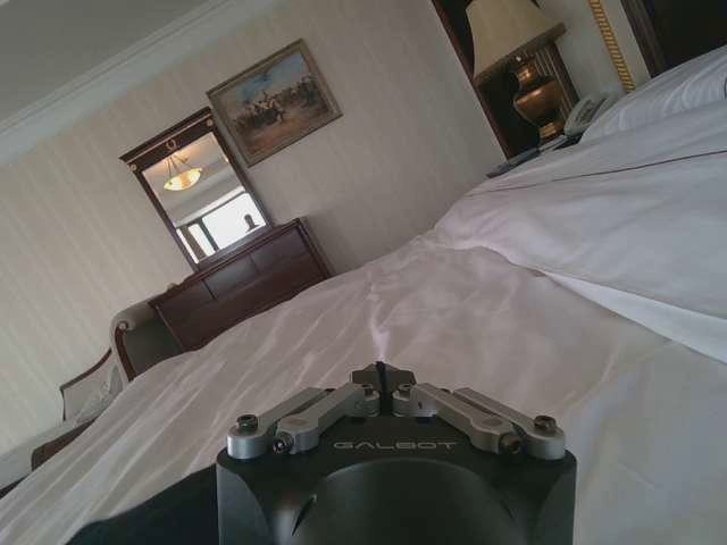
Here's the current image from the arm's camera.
the surface at x=106, y=334 camera distance = 3.39 m
range to the surface at x=220, y=309 = 2.93 m
camera range to the surface at x=509, y=56 = 1.91 m
line length the surface at x=214, y=131 to the surface at x=220, y=309 = 1.28 m
the surface at x=214, y=131 vs the surface at x=74, y=511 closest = the surface at x=74, y=511
camera-to-surface at x=461, y=51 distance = 3.08 m
viewer distance to the surface at x=365, y=48 = 3.16 m
3D distance between the surface at x=74, y=511 and the surface at x=509, y=56 = 2.10 m
